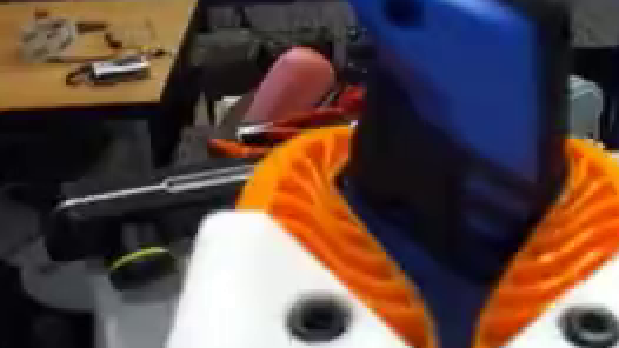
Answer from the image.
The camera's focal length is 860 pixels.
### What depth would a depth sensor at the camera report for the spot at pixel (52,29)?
1.76 m or so.

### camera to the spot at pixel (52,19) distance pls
1.79 m or so.

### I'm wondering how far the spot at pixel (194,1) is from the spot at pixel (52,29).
It comes to 0.35 m.

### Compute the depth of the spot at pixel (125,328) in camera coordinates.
0.30 m.

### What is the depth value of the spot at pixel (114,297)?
I'd estimate 0.30 m.

